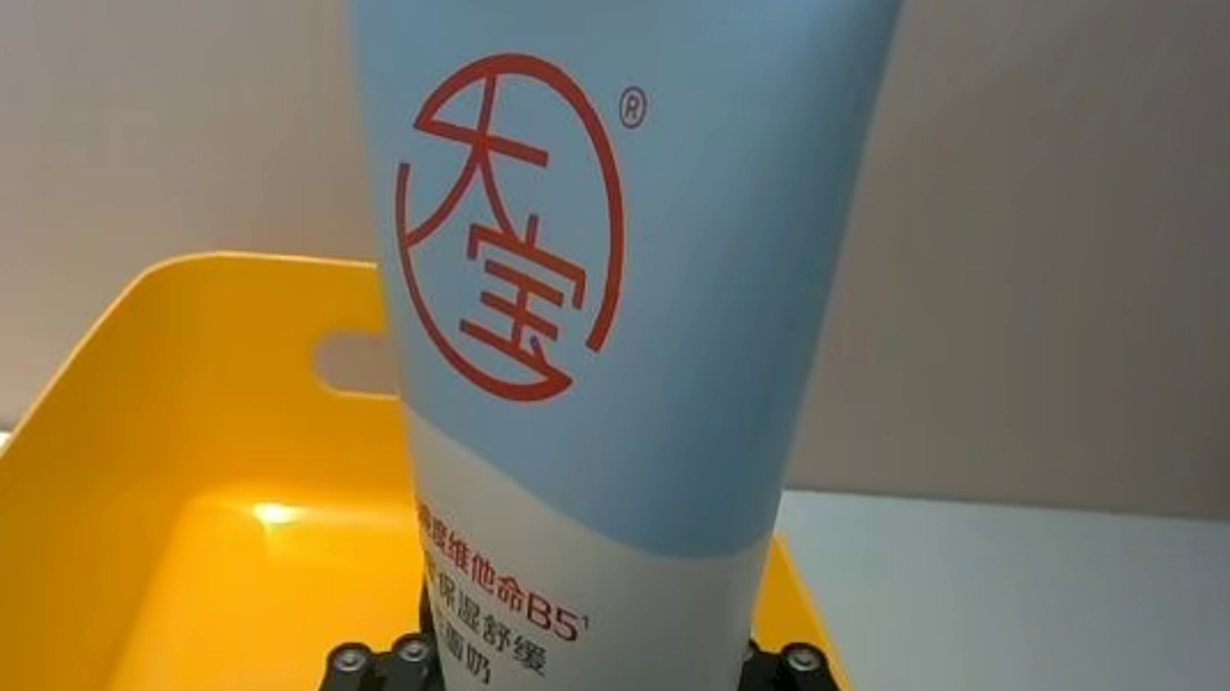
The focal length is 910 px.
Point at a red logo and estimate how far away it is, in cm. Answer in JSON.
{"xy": [540, 293], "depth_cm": 8.3}
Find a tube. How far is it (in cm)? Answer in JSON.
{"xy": [620, 51], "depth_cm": 7.0}
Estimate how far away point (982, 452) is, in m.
0.465
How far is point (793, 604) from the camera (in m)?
0.228
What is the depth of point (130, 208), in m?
0.376
